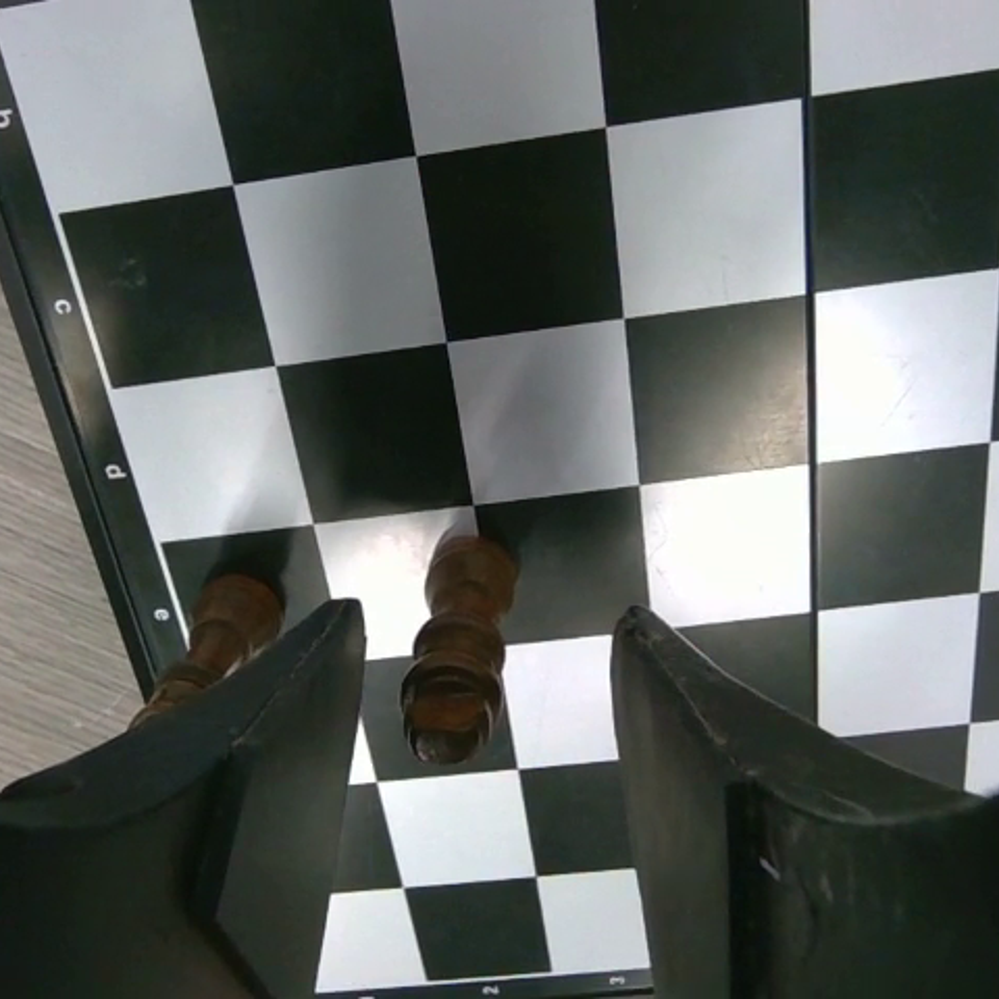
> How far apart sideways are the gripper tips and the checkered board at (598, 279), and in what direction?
Right 0.8 in
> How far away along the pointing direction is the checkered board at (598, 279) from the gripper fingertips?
1.9 in
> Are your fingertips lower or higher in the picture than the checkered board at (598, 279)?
Lower
